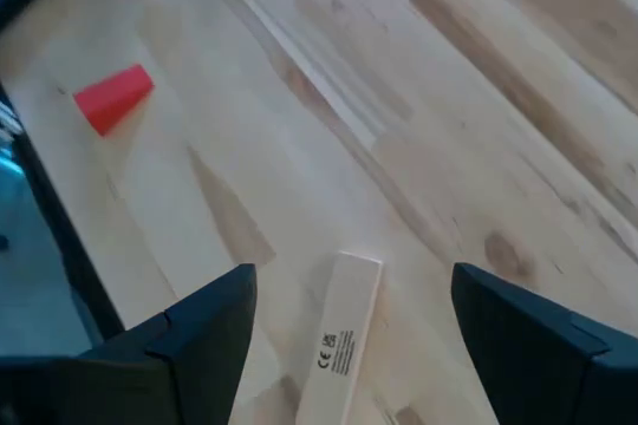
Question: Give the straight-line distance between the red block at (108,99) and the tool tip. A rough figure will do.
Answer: 29 cm

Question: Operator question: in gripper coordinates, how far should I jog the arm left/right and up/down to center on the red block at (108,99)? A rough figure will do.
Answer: 18 cm to the left / 3 cm up

